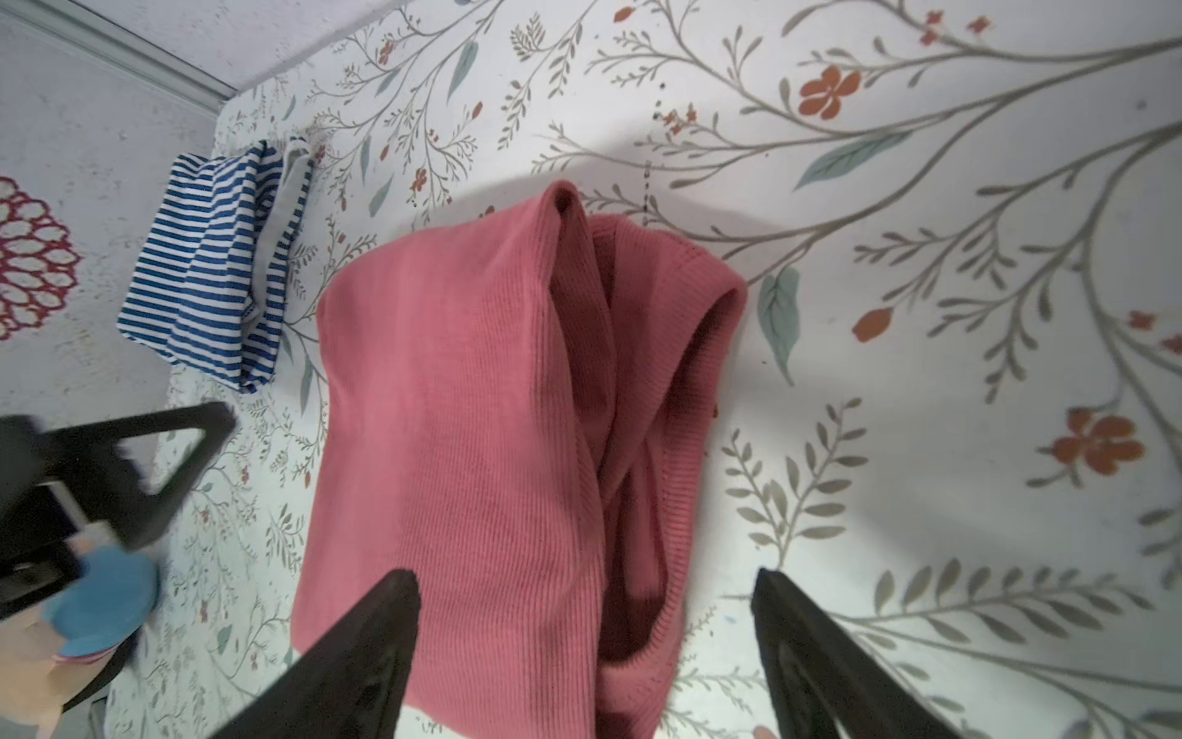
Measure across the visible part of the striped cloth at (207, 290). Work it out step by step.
Physical size ≈ 16.4 cm
Opposite edges: (191, 366), (236, 156)
Apparent size = sqrt((236 - 191)^2 + (366 - 156)^2) = 215 px
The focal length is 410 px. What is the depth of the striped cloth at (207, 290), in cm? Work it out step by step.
Depth = focal length * physical size / apparent size = 410 * 16.4 / 215 = 31.3 cm
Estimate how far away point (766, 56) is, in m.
0.14
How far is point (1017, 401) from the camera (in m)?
0.10
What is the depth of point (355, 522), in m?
0.19
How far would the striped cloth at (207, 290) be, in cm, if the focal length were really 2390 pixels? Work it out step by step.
Depth = focal length * physical size / apparent size = 2390 * 16.4 / 215 = 182.3 cm
